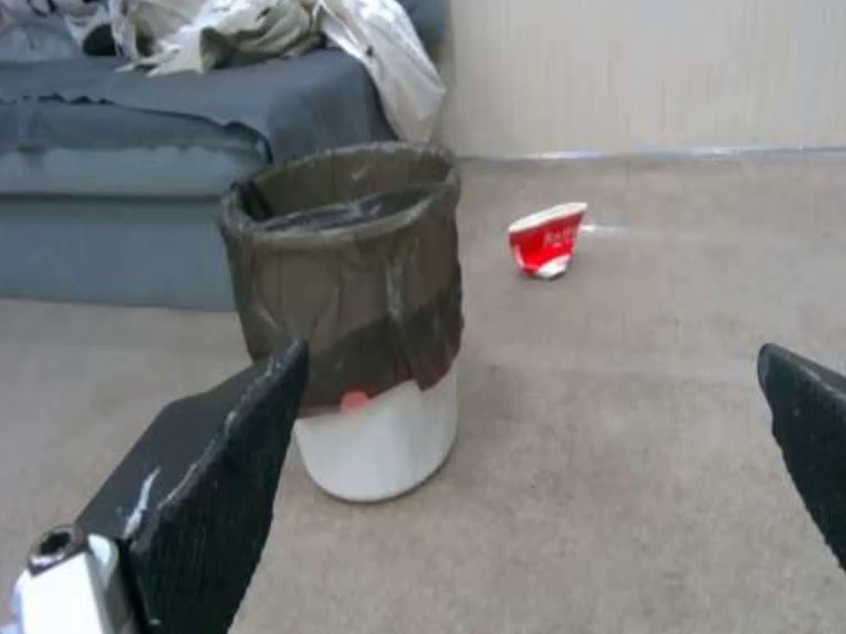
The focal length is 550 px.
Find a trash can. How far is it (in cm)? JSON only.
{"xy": [339, 239], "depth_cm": 45.9}
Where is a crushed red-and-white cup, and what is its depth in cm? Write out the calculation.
Location: (544, 235)
Endpoints: (513, 256), (577, 234)
Span in the image = sqrt((577 - 513)^2 + (256 - 234)^2) = 68 px
Real span ≈ 12.4 cm
Distance = focal length * real span / span in the image = 550 * 12.4 / 68 = 100.3 cm
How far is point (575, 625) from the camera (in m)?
0.467
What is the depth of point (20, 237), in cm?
103.3
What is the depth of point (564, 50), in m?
1.378
